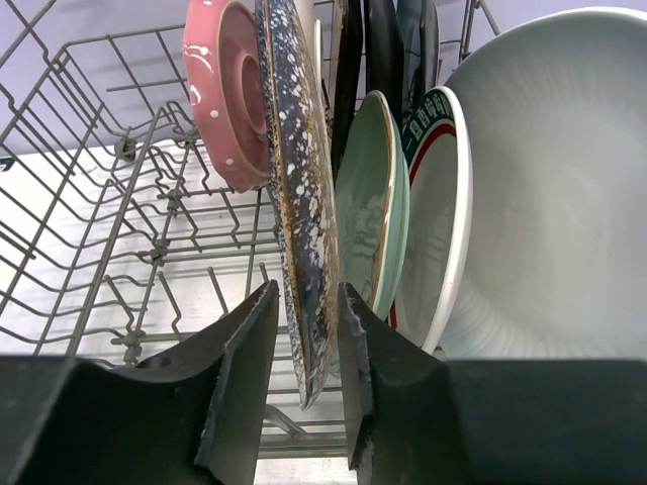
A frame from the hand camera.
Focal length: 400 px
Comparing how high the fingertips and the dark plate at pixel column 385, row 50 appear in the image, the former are lower.
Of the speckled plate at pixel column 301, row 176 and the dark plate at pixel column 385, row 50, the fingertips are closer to the speckled plate.
